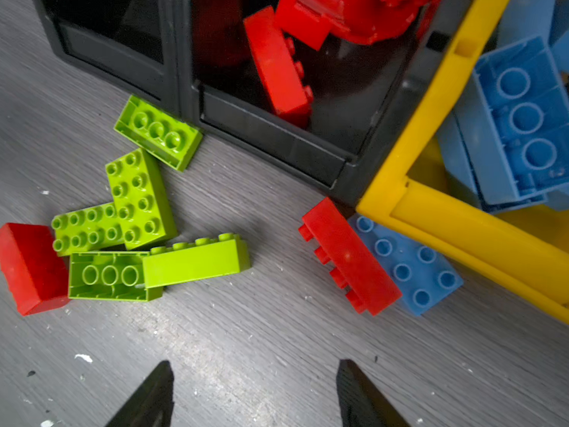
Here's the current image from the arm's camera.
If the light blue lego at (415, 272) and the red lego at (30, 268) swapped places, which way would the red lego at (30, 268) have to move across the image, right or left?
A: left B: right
B: right
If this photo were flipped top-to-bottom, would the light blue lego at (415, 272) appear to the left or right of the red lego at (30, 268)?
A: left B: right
B: right
